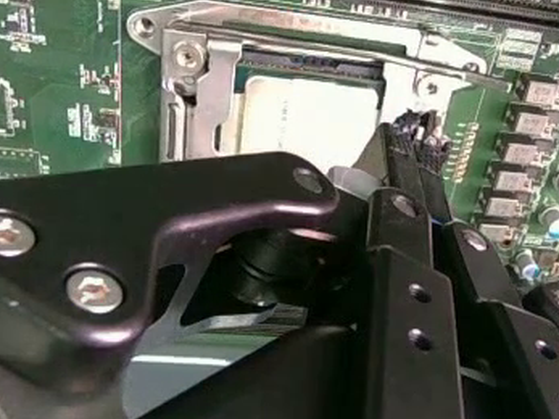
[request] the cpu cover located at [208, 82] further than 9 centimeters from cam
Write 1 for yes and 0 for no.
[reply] 1
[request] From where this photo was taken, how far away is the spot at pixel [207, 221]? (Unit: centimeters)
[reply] About 9.5 centimeters.
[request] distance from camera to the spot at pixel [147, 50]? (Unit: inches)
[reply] The camera is 7.2 inches from the spot at pixel [147, 50].
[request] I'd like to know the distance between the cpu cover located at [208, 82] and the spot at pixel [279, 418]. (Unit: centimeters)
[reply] They're about 12.2 centimeters apart.
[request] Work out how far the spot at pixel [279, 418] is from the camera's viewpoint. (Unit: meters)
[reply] It's 0.075 meters away.
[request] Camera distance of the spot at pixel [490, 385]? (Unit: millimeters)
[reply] The depth is 89 millimeters.
